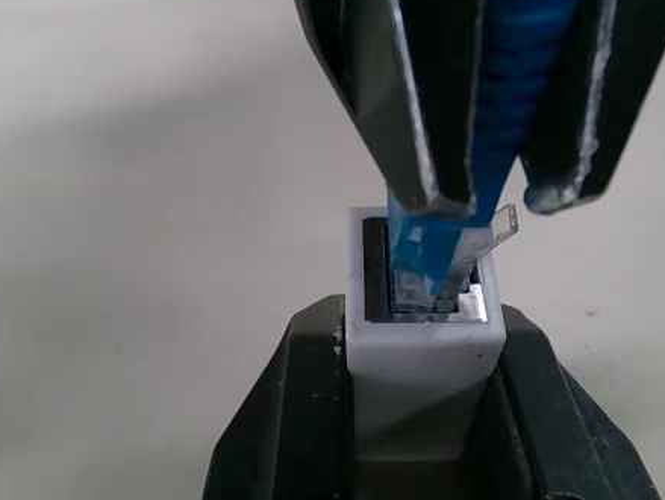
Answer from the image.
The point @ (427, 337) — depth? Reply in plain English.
It's 2.7 inches away.

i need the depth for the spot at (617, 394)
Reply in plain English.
That's 3.8 inches.

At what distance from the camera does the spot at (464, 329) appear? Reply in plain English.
About 2.7 inches from the camera.

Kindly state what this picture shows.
The picture shows a blue piece with a clear tab, held between dark gripper fingers, at the opening of a white rectangular housing clamped by another pair of dark jaws.

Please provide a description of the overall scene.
Two dark grippers are visible against a pale, plain background. The upper one holds a blue connector-like piece with a clear plastic tab, while the lower one grips a white rectangular housing with a dark opening. The end of the blue piece is at or inside the opening of the white housing.

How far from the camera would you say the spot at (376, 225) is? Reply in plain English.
That's 3.1 inches.

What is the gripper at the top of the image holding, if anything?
A blue connector-like piece with a clear tab.

